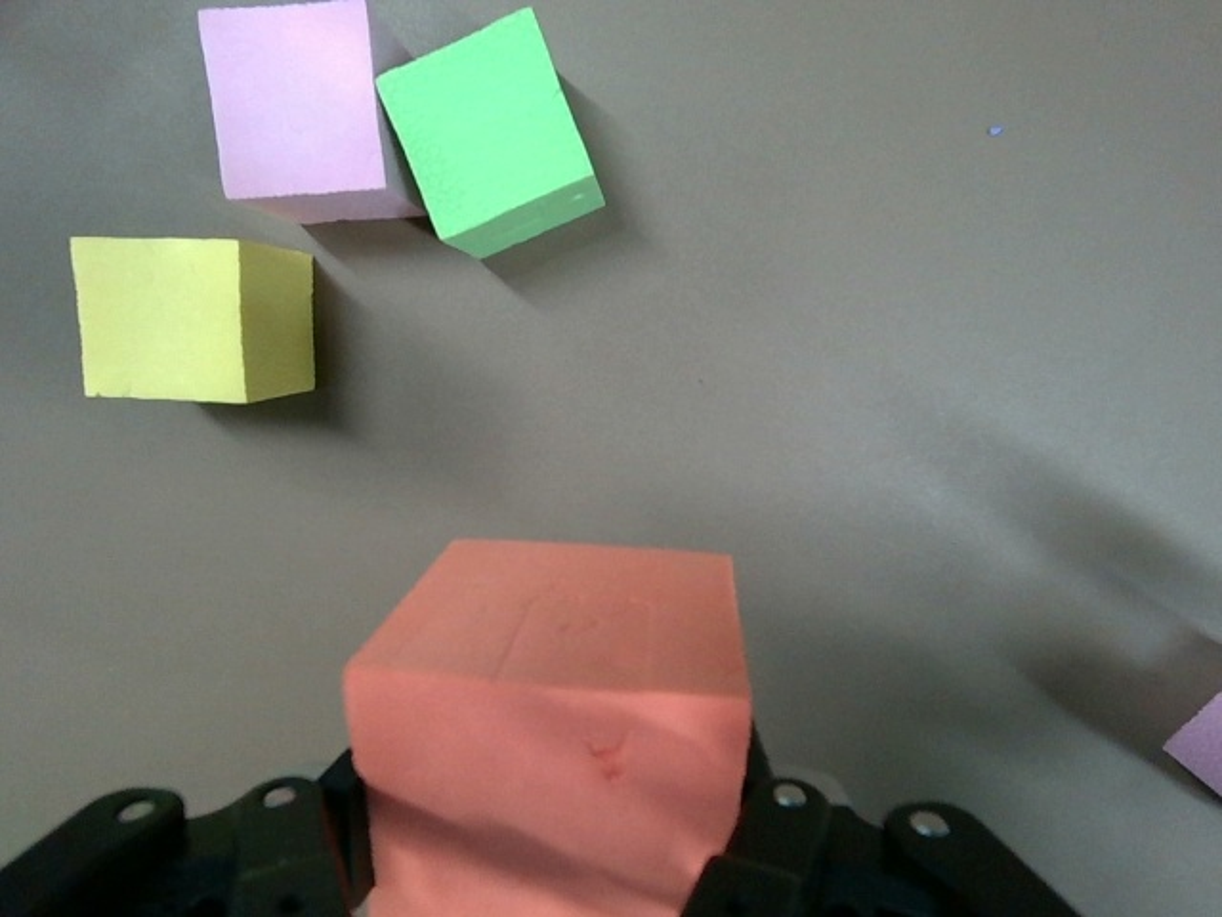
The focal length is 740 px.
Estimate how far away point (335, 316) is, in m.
0.33
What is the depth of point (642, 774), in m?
0.11
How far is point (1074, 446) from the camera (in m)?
0.33
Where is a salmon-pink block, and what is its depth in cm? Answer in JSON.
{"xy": [548, 702], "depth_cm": 11.1}
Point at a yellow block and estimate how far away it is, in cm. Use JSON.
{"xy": [188, 319], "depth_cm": 27.2}
